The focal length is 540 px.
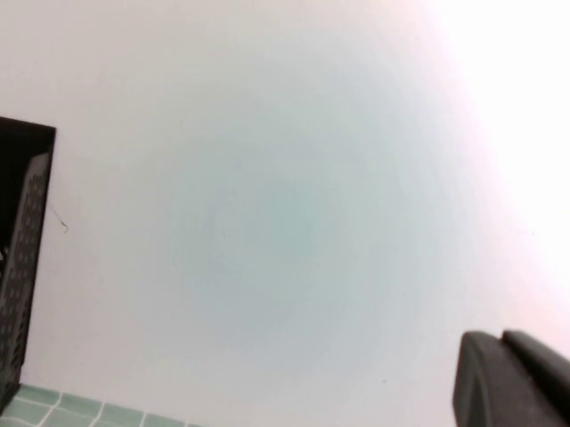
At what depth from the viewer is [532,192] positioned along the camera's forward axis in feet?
1.78

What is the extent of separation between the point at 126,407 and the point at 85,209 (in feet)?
0.73

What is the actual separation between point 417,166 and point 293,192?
0.12 m

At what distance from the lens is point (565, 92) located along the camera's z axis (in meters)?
0.52

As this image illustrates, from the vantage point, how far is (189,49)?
504 millimetres

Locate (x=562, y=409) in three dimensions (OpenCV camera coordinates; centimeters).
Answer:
(4.5, 3.0, 8.5)

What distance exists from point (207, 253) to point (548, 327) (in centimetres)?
37.1

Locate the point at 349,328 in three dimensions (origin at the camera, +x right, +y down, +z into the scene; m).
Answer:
(0.076, 0.116, 0.573)

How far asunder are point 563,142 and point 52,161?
496 millimetres

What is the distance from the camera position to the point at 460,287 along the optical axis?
0.56m

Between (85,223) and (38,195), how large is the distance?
51 millimetres

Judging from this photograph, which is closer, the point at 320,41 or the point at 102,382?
the point at 320,41

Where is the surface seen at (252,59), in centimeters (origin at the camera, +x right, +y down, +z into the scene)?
(-2.4, -15.2, 50.7)

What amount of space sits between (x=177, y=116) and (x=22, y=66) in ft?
0.48

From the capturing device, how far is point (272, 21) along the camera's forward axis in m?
0.50

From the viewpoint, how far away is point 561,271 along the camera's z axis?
1.848ft

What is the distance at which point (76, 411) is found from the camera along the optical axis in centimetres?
56.1

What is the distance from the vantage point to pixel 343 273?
21.94 inches

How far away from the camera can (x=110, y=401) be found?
587 millimetres
